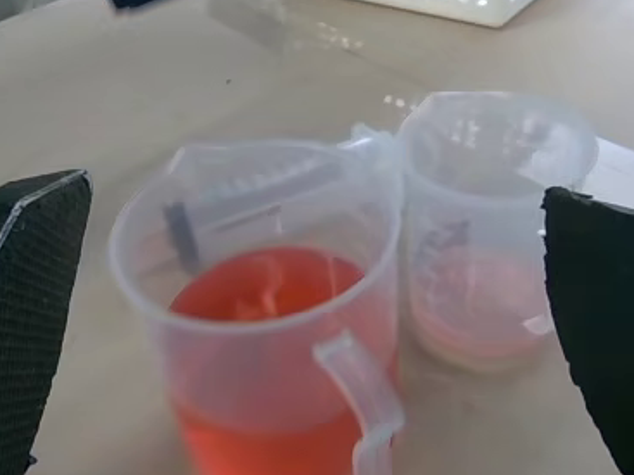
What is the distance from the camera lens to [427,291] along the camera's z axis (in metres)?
0.282

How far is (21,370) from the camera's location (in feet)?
0.242

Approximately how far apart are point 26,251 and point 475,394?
22.5 centimetres

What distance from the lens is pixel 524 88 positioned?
441 millimetres

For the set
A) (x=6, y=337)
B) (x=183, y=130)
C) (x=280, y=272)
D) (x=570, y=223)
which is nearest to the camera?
(x=6, y=337)

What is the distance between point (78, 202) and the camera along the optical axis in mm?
96

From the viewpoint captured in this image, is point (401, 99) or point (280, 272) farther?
point (401, 99)

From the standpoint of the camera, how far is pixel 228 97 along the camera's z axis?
0.474 m

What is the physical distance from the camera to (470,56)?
0.485 m

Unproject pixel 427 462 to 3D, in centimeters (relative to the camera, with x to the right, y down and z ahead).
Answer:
(3.8, 7.7, 24.8)

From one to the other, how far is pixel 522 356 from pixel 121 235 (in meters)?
0.165

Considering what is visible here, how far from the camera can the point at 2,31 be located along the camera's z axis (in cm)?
62.2

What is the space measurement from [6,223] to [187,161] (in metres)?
0.187

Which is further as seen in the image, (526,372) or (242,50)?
(242,50)

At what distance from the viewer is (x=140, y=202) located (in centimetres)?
23.8

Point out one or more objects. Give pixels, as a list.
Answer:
- larger clear plastic measuring cup (272, 349)
- smaller clear cup (488, 220)

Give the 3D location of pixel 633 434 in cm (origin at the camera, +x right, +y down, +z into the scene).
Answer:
(3.6, 2.2, 8.3)

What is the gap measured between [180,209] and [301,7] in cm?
38.0
